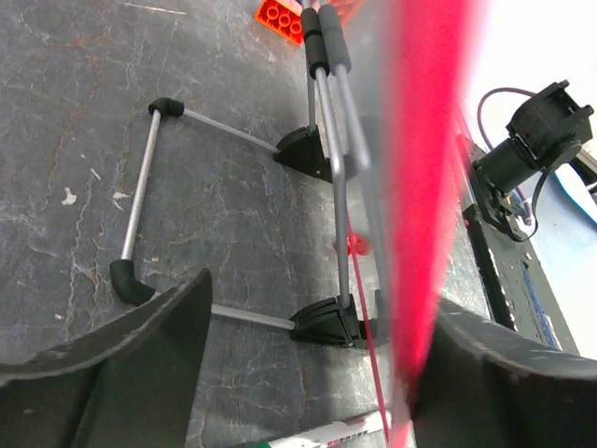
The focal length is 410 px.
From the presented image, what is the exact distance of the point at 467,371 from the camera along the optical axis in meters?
0.075

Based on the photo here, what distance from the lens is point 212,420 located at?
0.598 ft

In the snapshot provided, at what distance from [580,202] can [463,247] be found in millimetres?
620

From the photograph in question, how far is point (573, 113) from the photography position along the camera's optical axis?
480mm

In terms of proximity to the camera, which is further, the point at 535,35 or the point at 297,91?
the point at 535,35

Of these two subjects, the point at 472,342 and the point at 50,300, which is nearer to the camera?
the point at 472,342

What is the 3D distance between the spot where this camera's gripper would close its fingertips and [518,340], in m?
0.080

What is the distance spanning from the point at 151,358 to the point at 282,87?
35.8cm

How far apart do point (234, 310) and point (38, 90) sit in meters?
0.169

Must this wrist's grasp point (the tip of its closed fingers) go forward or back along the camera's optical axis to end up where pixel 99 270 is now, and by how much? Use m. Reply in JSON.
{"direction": "forward", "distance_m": 0.044}

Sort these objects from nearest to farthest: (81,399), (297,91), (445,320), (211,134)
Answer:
(81,399)
(445,320)
(211,134)
(297,91)

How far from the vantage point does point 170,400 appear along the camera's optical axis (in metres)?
0.101

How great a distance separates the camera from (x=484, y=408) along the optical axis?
68 millimetres

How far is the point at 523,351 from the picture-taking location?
0.074 meters

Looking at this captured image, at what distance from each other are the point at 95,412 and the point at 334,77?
0.159 m

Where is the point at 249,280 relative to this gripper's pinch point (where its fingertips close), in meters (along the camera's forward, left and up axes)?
(0.092, 0.030, -0.015)

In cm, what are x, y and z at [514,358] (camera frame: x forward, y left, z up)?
(6.8, -3.7, -2.3)

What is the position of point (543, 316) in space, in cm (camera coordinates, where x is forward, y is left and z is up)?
(43.7, -27.0, -10.3)

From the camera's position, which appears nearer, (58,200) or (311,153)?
(58,200)

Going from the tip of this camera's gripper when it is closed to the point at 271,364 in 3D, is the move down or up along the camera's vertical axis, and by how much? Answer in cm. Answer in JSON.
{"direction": "down", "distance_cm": 5.6}

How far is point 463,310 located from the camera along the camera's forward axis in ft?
0.328

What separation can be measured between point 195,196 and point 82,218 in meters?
0.069

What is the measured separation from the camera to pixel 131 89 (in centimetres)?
27.9

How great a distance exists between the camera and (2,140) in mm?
203

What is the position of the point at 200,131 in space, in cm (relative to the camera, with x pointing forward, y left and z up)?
(29.4, 7.1, 6.7)

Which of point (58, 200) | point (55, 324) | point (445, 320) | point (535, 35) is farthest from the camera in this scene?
point (535, 35)

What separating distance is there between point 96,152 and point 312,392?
18.1 cm
